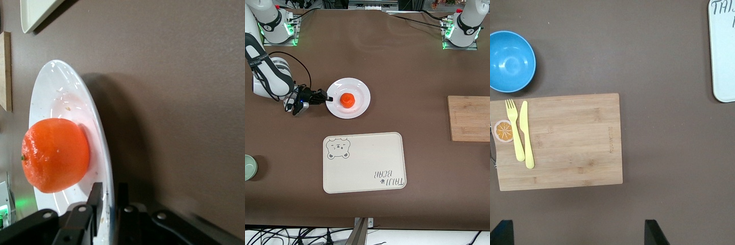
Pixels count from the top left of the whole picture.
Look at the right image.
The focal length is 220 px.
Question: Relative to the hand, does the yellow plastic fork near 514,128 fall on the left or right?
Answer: I'm going with left.

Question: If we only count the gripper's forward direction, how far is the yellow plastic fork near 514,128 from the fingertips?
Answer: 398 millimeters more.

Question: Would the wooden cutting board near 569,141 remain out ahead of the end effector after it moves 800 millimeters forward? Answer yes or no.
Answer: No.

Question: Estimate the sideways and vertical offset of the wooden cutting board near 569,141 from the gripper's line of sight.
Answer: It needs 52 millimeters left and 25 millimeters up.

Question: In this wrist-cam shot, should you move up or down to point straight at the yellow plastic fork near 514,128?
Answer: Nudge it up.

